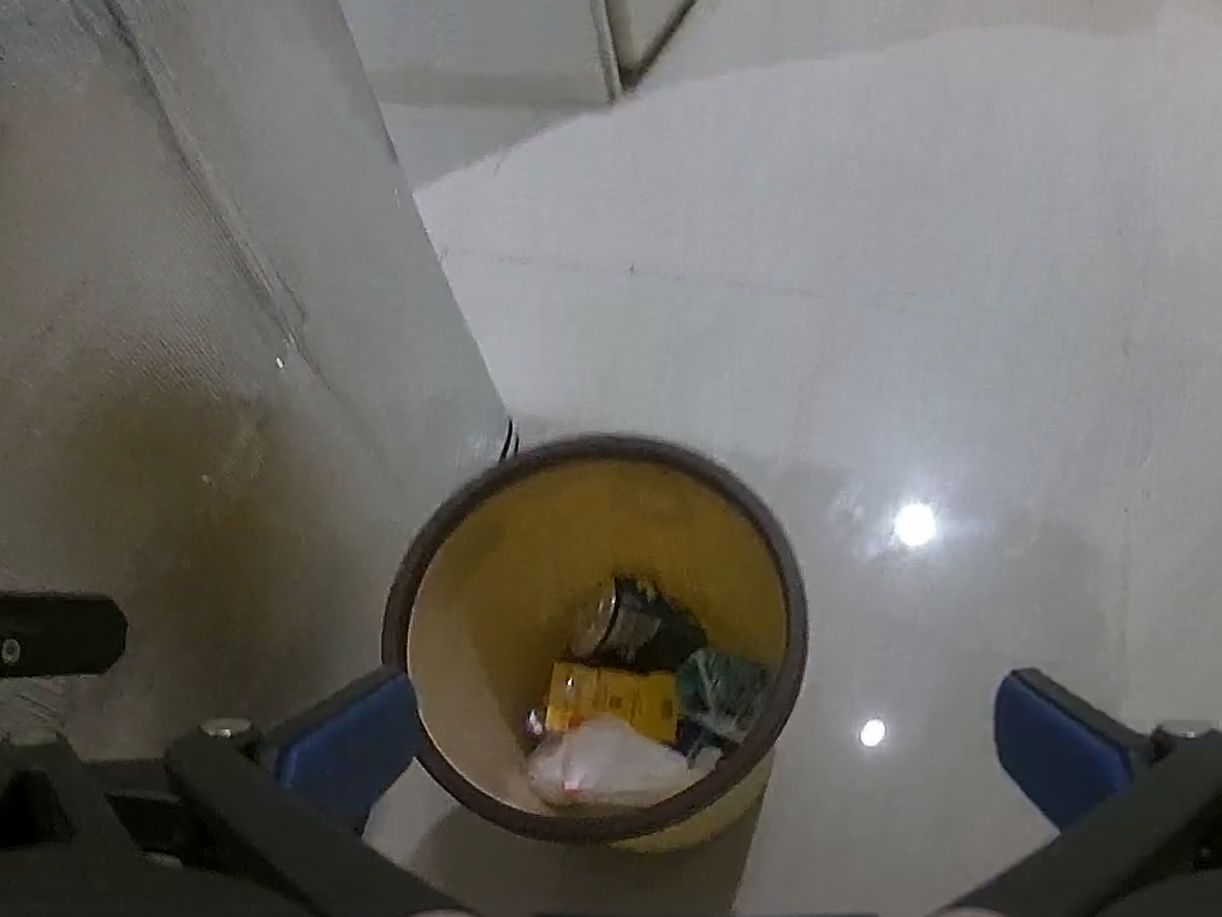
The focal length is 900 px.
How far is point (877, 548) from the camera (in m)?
0.790
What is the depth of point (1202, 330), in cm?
88.4
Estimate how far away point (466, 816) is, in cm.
69.1
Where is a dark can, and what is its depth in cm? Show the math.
Location: (636, 628)
Edge pixels: (634, 668), (650, 583)
Size in the image = sqrt((650 - 634)^2 + (668 - 583)^2) = 86 px
Physical size: about 6.7 cm
Depth = focal length * physical size / size in the image = 900 * 6.7 / 86 = 70.1 cm
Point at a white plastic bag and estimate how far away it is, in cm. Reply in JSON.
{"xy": [597, 764], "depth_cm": 59.5}
